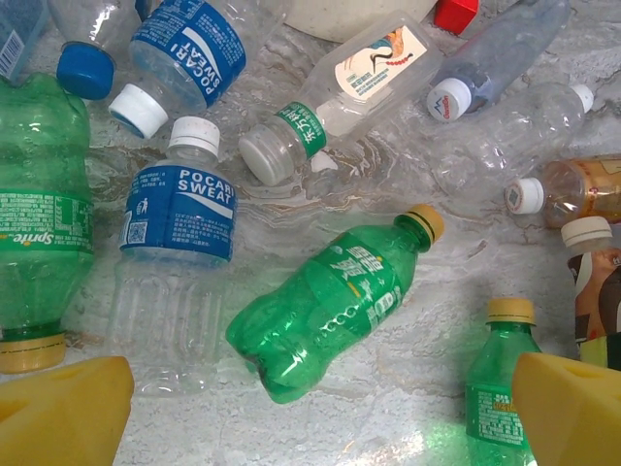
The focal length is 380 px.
Ignoring sideways offset, the green bottle @ <329, 302> is ahead of the fingertips along the tool axis by 4.2 inches.
Measured sideways from the fingers, the position of the green bottle @ <329, 302> is 0.2 inches right.
